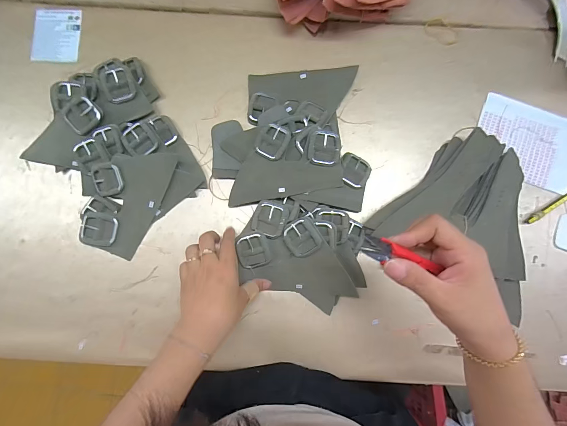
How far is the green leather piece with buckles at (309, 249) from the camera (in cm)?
41.0
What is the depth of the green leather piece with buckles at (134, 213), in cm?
42.7
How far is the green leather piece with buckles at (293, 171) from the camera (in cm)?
42.7
